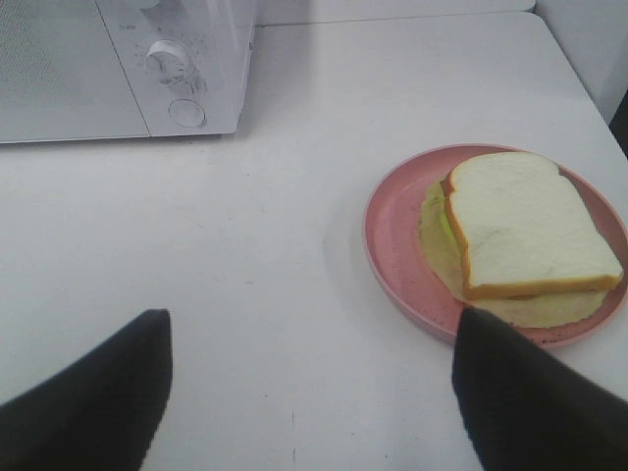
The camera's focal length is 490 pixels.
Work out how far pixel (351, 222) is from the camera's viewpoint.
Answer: 45.8 cm.
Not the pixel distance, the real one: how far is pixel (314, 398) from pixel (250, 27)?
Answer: 46.2 cm.
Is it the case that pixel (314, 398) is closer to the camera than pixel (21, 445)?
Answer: No.
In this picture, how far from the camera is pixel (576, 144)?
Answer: 51.2 cm.
